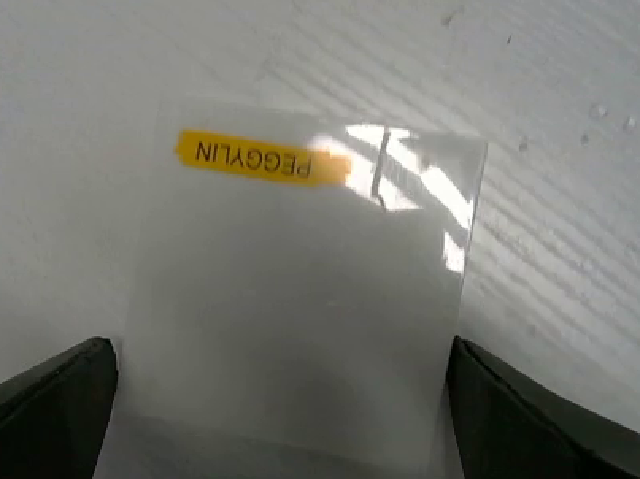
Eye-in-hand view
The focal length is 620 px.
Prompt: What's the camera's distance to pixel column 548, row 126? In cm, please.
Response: Pixel column 548, row 126 sits about 14.6 centimetres away.

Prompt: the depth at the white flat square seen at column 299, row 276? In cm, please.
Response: Maybe 15.0 centimetres.

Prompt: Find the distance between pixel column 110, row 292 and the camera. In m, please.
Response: 0.154 metres.

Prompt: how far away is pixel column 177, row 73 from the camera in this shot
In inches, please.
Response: I'd say 6.1 inches.

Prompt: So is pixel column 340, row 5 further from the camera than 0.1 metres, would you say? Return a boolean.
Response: True

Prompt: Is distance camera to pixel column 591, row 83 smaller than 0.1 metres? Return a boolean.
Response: False

